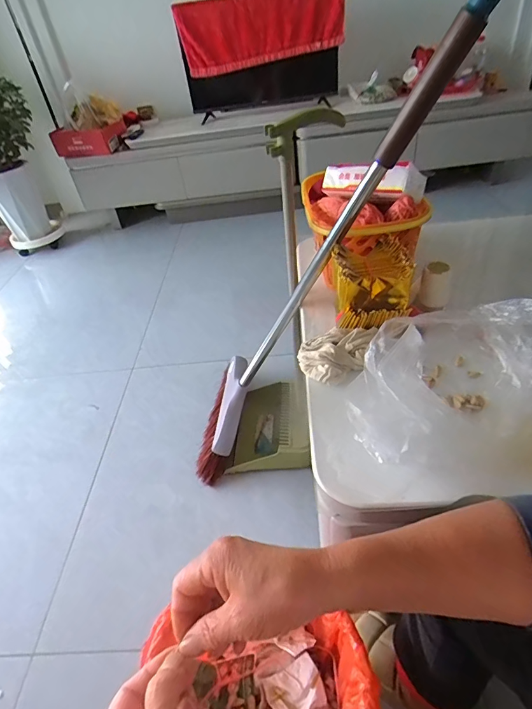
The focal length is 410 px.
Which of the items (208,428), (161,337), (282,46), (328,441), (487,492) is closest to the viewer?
(487,492)

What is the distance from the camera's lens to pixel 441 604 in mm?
321

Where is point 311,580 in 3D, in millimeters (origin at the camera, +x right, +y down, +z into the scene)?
(31, 156, 286)

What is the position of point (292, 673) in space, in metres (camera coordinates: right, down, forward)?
(0.037, 0.442, 0.574)

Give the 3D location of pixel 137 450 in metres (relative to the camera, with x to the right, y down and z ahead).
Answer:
(-0.353, 0.262, 1.135)

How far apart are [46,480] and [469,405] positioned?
3.446 ft

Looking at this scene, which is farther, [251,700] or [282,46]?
[282,46]

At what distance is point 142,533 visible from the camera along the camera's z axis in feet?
3.155

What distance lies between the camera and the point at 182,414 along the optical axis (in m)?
1.213

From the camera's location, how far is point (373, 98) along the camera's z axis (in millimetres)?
2422

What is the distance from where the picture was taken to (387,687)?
2.172 feet

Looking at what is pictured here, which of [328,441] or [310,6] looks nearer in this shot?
[328,441]

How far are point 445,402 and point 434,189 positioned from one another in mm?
2368

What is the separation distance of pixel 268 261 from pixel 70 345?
0.825 meters

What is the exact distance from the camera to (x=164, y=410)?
1242 millimetres

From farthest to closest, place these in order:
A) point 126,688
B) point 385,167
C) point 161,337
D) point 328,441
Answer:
point 161,337 → point 385,167 → point 328,441 → point 126,688

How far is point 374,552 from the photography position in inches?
11.86

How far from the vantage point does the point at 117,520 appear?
3.249 feet

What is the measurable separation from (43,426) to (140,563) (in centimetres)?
58.0

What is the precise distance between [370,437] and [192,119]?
239.3 centimetres

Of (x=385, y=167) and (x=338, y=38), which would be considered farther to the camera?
(x=338, y=38)

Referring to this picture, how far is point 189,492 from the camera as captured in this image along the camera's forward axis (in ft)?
3.332

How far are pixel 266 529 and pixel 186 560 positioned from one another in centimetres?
18.7
